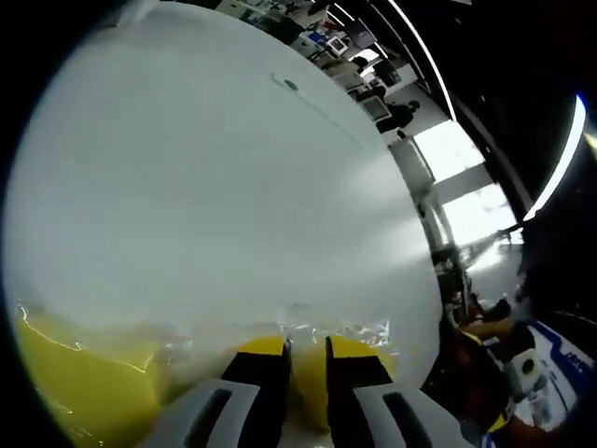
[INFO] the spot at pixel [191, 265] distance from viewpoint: 10 centimetres
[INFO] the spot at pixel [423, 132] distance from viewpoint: 401 centimetres
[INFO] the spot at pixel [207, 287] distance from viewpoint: 10 centimetres
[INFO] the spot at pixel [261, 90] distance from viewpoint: 21 centimetres
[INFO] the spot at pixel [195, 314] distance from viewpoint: 9 centimetres
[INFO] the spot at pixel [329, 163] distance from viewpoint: 27 centimetres
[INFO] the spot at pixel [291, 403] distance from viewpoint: 10 centimetres
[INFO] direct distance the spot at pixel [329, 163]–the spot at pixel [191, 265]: 23 centimetres
